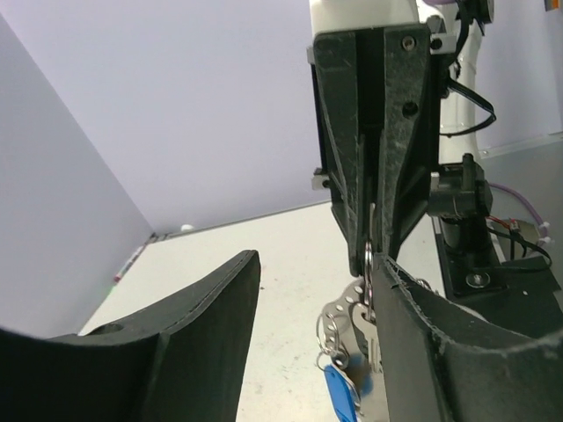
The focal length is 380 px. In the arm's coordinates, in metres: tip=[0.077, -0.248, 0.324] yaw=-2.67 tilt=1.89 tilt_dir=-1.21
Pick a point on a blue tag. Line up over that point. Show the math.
Blue tag: at (341, 396)
Where the gripper would land: (356, 354)
Offset right in the picture ~ -0.013 m
Offset up in the picture ~ -0.007 m
Picture right, in the arm's axes = (cos(yaw), sin(yaw)) = (cos(-2.67), sin(-2.67)) = (-0.891, -0.454)
Picture up, in the arm's axes = (-sin(yaw), cos(yaw)) = (0.454, -0.891)
Move = offset right * picture right + offset up * picture up = -0.013 * (-0.891, -0.454) + (-0.007) * (0.454, -0.891) = (0.008, 0.012) m
New position = tip + move = (0.077, -0.248) + (0.008, 0.012) = (0.085, -0.236) m
Length of the move = sqrt(0.008**2 + 0.012**2) = 0.014 m
Lined up before moving (within 0.02 m)? 0.014 < 0.02, so yes
